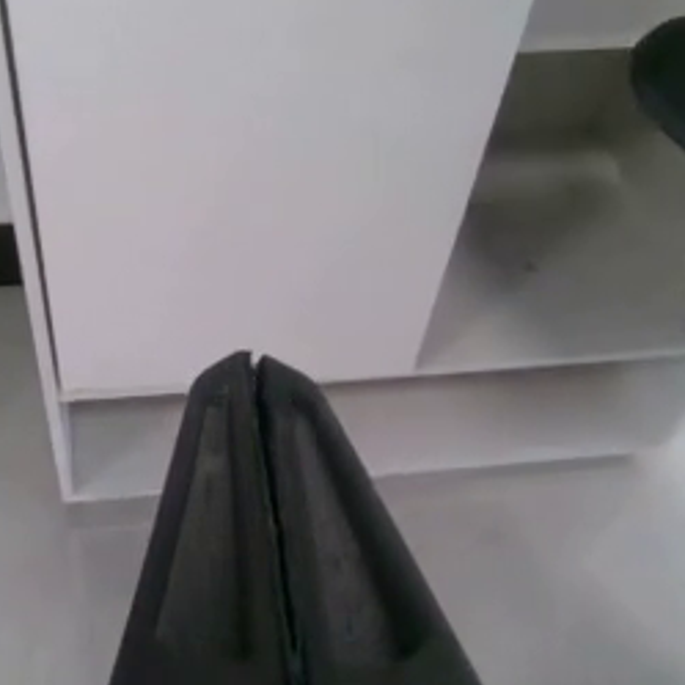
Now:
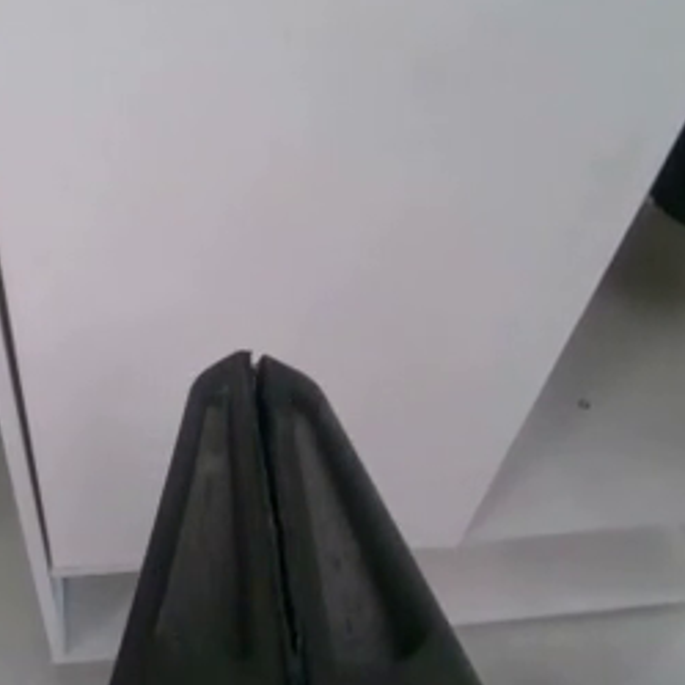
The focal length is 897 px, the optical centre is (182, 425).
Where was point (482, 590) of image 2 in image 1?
[438, 435]
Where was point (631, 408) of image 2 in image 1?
[569, 268]
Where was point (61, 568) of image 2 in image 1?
[72, 392]
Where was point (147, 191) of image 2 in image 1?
[129, 4]
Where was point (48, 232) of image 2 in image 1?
[53, 42]
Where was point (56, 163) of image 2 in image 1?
out of view
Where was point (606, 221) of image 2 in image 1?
[501, 36]
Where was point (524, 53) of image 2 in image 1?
out of view
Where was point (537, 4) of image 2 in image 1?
out of view
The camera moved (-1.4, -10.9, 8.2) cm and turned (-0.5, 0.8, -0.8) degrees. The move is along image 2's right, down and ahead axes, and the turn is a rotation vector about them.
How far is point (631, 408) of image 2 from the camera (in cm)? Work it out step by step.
Match in image 1: (569, 268)
Lens distortion: small
Corrected for the turn = (569, 268) rotated by (0.5, -0.8, 0.8) degrees = (557, 266)
Shift in y = 266 − 408 = -142 px
Pixels from centre = 266 − 425 = -159 px
Depth = (focal length × move down − pixels from centre × move ahead) ÷ shift = (897 × (-10.9) − (-159) × 8.2) ÷ (-142) = (-9777.3 − (-1303.8)) ÷ (-142) = -8473.5 ÷ (-142) = 59.7 cm
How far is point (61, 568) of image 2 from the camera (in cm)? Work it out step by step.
Match in image 1: (72, 392)
Lens distortion: small
Corrected for the turn = (72, 392) rotated by (0.5, -0.8, 0.8) degrees = (60, 382)
Shift in y = 382 − 568 = -186 px
Pixels from centre = 382 − 425 = -43 px
Depth = (focal length × move down − pixels from centre × move ahead) ÷ shift = (897 × (-10.9) − (-43) × 8.2) ÷ (-186) = (-9777.3 − (-352.6)) ÷ (-186) = -9424.7 ÷ (-186) = 50.7 cm
